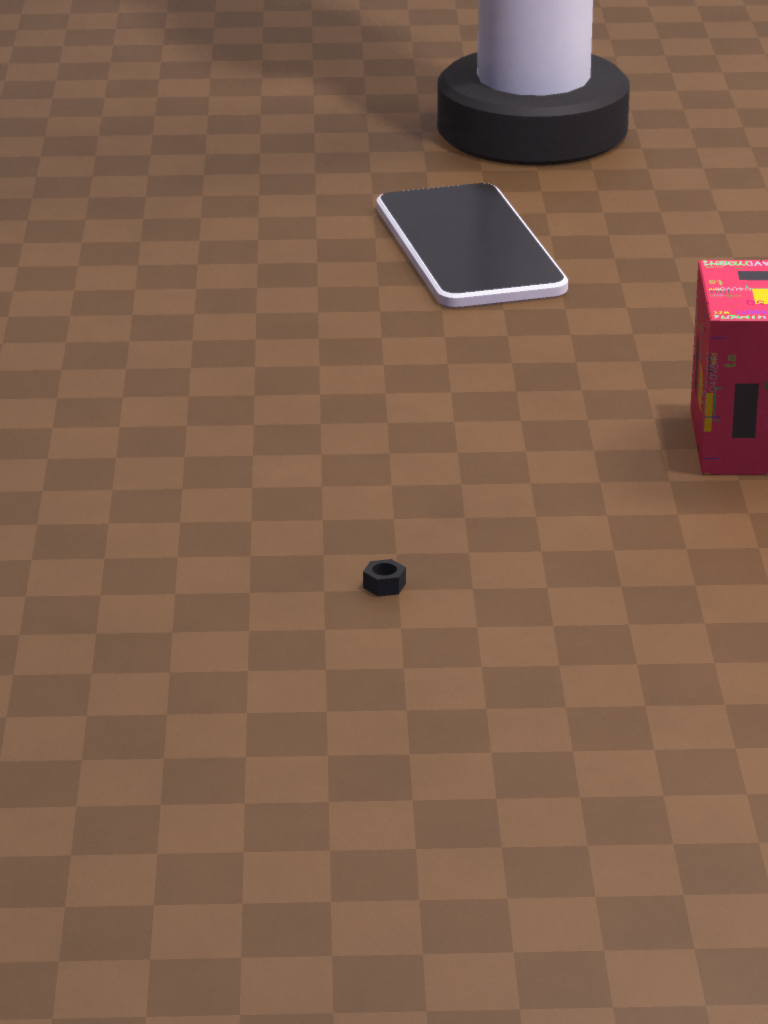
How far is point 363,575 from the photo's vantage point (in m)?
1.224

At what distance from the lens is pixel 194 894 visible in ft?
3.399

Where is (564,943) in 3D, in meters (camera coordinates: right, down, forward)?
(0.063, 0.151, 1.010)

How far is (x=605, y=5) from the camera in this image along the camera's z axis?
189.8 cm

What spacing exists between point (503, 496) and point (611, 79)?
45.2 cm

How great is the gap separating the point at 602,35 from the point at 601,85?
191mm

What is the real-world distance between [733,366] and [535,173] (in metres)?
0.378

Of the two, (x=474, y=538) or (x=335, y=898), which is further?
(x=474, y=538)

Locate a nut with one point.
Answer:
(384, 577)

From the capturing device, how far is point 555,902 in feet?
3.383

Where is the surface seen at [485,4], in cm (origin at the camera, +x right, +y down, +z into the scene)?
(5.8, -28.8, 164.4)

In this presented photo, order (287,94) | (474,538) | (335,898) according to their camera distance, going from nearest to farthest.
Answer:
(335,898) → (474,538) → (287,94)

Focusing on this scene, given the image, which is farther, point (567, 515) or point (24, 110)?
point (24, 110)

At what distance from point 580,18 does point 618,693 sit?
0.602 m

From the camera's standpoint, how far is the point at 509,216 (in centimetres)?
156.3

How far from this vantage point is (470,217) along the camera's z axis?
5.126ft

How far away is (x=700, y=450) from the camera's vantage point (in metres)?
1.323

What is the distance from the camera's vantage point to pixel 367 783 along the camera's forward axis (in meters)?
1.098
